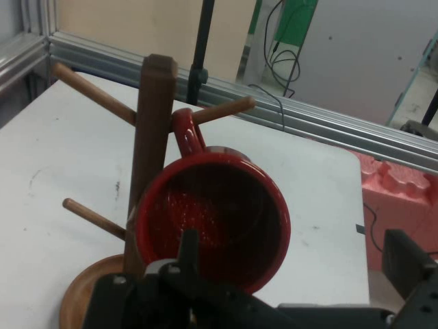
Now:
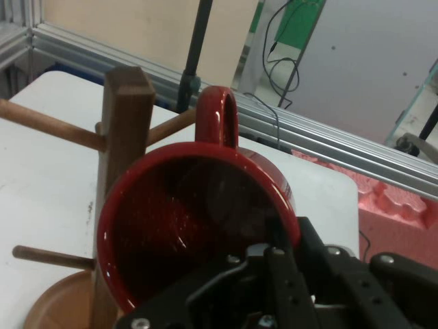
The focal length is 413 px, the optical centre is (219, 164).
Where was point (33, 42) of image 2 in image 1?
[50, 50]
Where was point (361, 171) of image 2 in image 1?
[364, 151]
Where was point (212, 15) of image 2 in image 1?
[214, 13]
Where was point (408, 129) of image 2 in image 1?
[411, 117]
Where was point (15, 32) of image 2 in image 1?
[33, 41]
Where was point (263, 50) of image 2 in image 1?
[264, 45]
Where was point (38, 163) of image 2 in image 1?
[68, 151]
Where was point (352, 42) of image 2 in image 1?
[348, 30]
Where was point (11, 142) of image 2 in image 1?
[42, 134]
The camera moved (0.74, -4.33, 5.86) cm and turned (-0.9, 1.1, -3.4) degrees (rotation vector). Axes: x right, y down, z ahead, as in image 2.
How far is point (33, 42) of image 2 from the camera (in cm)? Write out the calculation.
In image 1: (50, 50)
Lens distortion: small
With the camera's turn undone = (50, 50) rotated by (0.9, -1.1, 3.4) degrees = (47, 32)
Shift in x = 47 - 33 = 14 px
Pixels from centre = 47 - 219 = -172 px
Depth = (focal length * move right - pixels from centre * move ahead) / shift = (413 * 0.74 - (-172) * 5.86) / 14 = (305.62 - (-1007.92)) / 14 = 1313.54 / 14 = 93.8 cm
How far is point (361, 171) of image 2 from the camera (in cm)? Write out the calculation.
In image 1: (364, 151)
Lens distortion: small
With the camera's turn undone = (364, 151) rotated by (0.9, -1.1, 3.4) degrees = (356, 153)
Shift in y = 153 - 171 = -18 px
Pixels from centre = 153 - 164 = -11 px
Depth = (focal length * move down - pixels from centre * move ahead) / shift = (413 * (-4.33) - (-11) * 5.86) / (-18) = (-1788.29 - (-64.46)) / (-18) = -1723.83 / (-18) = 95.8 cm
